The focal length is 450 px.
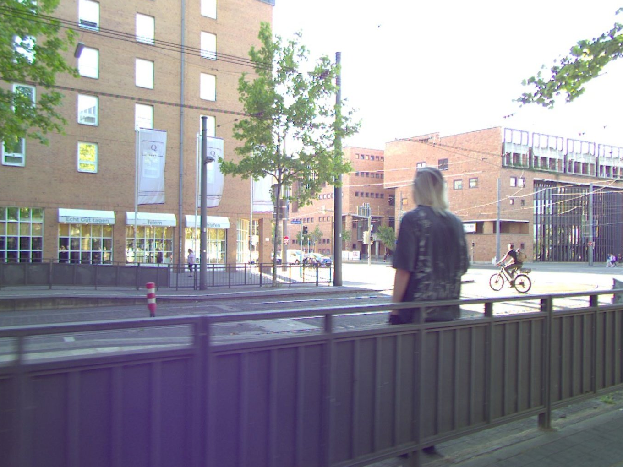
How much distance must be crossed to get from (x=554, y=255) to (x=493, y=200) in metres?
14.2

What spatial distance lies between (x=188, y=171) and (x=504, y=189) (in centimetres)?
5724

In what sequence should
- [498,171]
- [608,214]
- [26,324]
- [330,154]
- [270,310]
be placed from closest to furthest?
1. [26,324]
2. [270,310]
3. [330,154]
4. [498,171]
5. [608,214]

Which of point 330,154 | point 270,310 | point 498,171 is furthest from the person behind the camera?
point 498,171

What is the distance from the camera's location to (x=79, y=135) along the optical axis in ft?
84.4

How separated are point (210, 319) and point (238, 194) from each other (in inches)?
908

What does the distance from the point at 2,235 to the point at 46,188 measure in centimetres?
341

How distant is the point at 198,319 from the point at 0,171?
68.1 feet

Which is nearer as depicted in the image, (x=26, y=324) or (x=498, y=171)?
(x=26, y=324)

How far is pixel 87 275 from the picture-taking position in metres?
14.7

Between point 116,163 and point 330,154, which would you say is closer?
point 330,154

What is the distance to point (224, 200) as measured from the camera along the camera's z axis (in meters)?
31.4

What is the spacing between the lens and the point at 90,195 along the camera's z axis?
26.1 m

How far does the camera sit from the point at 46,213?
24.7 m

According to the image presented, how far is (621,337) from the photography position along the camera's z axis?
4.49 metres

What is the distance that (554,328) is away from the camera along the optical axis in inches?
146

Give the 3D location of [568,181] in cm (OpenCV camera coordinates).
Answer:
(4386, -862, 8276)

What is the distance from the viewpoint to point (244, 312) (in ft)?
35.0

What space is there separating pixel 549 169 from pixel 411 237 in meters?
84.8

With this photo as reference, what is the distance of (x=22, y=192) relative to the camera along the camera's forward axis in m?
24.0

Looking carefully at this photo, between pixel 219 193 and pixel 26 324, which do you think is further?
pixel 219 193

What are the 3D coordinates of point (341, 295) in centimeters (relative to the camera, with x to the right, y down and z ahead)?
(94, 195, 1473)

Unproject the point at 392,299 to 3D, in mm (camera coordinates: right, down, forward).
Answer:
(509, 407, 2931)
